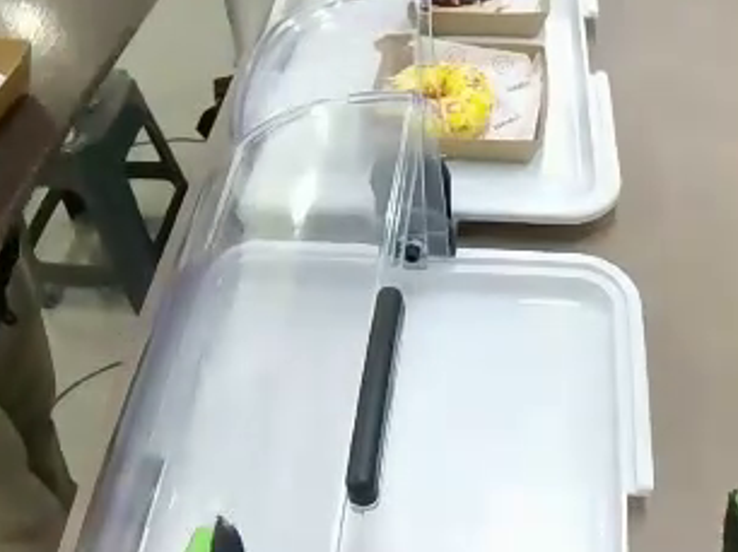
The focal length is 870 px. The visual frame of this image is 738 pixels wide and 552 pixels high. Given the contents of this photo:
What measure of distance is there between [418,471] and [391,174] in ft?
0.627

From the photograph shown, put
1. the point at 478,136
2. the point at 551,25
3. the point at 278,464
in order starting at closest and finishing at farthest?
the point at 278,464 < the point at 478,136 < the point at 551,25

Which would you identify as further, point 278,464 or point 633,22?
point 633,22

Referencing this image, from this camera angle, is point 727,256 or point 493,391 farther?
point 727,256

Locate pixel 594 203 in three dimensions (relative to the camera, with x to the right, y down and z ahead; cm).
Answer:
(16.3, -5.3, 61.9)

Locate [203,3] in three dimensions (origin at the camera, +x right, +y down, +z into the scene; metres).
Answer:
(-0.503, -0.819, 2.524)

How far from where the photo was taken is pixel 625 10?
0.834 meters

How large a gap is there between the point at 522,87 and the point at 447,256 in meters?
0.224

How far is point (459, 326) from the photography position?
58.3 cm

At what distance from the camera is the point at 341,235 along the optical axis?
40.7 cm

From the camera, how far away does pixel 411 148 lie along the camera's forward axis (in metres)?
0.447

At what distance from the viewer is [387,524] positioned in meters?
0.495

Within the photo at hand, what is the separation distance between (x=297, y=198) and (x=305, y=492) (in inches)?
7.16

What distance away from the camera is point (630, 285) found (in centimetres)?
56.5

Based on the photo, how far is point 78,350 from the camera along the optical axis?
5.564 feet

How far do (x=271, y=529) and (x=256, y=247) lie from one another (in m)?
0.172

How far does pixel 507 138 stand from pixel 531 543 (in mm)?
318

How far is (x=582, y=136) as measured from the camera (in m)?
0.689

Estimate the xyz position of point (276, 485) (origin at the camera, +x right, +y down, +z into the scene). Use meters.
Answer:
(-0.056, 0.126, 0.515)

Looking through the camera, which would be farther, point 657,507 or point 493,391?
point 493,391

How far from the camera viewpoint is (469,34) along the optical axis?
31.55 inches

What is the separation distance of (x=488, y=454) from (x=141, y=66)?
6.767ft

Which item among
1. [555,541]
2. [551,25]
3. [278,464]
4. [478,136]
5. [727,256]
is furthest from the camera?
[551,25]
